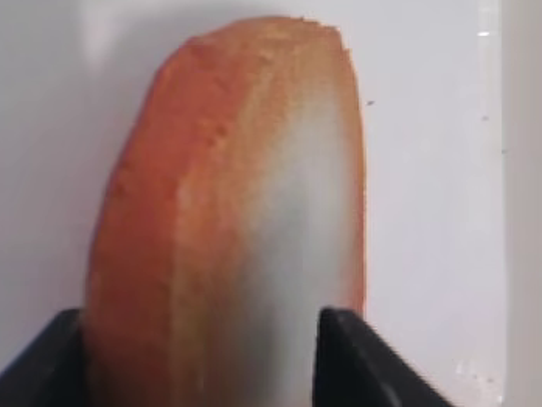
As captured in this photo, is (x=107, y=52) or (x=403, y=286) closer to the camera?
(x=107, y=52)

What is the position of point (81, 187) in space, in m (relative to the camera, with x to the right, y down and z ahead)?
(-0.038, -0.003, 0.150)

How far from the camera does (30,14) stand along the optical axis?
5.40 inches

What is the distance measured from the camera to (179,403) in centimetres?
10.0

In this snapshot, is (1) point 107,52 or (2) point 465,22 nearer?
(1) point 107,52

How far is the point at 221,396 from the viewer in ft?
0.357

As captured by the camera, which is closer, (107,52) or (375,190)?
(107,52)

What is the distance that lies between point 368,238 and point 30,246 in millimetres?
83

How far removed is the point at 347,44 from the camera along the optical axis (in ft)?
0.570

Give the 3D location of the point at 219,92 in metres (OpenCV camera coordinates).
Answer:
(-0.007, -0.016, 0.108)

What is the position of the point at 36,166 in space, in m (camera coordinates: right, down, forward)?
(-0.046, -0.007, 0.145)

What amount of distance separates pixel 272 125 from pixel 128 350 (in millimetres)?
41

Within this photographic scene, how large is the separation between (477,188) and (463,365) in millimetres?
50

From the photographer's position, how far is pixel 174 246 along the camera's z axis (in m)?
0.096

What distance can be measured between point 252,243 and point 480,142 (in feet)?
0.352

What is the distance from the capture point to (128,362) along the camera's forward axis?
100mm

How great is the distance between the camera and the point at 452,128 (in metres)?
0.196

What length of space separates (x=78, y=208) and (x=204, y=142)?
0.192 feet

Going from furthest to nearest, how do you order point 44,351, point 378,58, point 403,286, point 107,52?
point 403,286 → point 378,58 → point 107,52 → point 44,351

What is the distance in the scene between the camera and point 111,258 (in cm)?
9.9

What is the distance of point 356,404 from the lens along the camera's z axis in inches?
3.80

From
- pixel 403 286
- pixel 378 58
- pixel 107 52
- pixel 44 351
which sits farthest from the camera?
pixel 403 286
